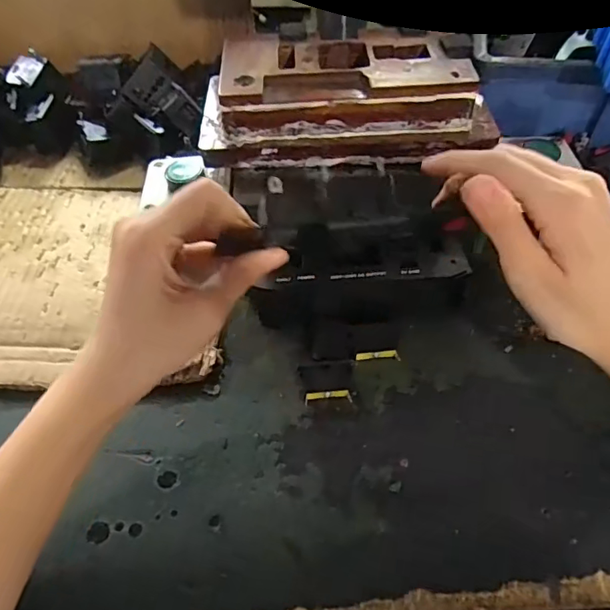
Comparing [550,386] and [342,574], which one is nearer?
[342,574]

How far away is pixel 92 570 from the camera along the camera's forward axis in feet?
0.89

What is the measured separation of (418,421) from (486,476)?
50 millimetres

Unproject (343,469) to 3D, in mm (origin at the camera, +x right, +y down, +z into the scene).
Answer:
(23, 99, 303)

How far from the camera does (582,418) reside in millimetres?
312

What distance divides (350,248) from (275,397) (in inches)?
4.41

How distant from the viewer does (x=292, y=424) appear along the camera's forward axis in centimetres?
32.3

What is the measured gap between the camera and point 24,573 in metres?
0.24

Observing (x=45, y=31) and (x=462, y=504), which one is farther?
(x=45, y=31)

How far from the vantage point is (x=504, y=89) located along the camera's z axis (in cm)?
40.9

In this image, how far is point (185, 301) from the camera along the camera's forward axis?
0.24 m

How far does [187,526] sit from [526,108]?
41.2cm

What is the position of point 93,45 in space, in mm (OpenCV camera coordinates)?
(-210, -258, 501)

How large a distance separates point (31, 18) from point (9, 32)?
0.03 m

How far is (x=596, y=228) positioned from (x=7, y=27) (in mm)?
558

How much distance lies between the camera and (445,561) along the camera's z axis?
0.27 m

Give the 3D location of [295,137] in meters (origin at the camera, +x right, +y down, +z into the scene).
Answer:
(-0.006, -0.120, 0.363)

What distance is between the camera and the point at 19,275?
0.39 metres

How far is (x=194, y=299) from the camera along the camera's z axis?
0.24m

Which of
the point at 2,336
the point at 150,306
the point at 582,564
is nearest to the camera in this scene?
the point at 150,306

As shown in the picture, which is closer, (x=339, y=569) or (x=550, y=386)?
(x=339, y=569)

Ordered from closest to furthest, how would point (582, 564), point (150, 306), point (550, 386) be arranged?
1. point (150, 306)
2. point (582, 564)
3. point (550, 386)
